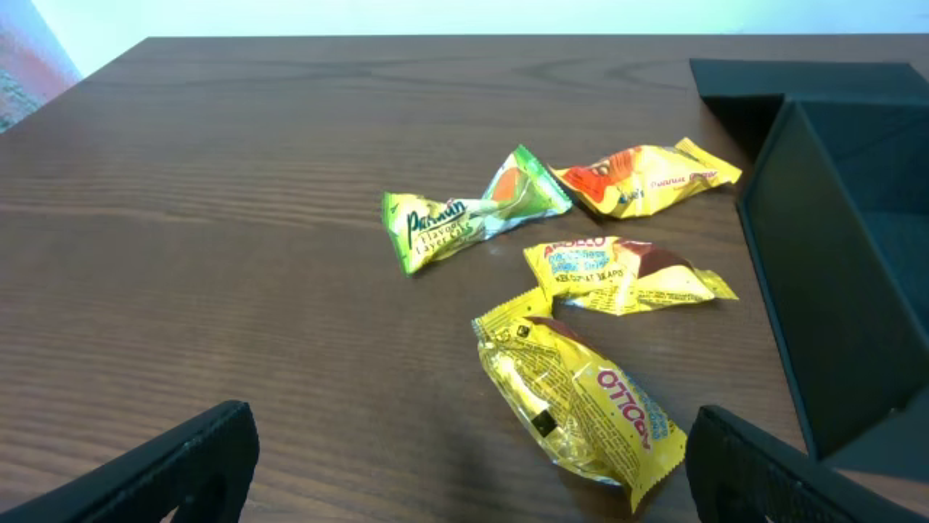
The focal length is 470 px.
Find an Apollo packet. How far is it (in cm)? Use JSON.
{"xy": [643, 179], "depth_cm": 31.1}
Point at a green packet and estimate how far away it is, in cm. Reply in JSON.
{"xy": [433, 227], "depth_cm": 29.3}
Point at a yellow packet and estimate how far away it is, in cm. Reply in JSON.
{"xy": [604, 430], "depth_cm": 20.0}
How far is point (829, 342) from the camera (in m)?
0.214
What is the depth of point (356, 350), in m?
0.267
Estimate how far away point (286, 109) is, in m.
0.470
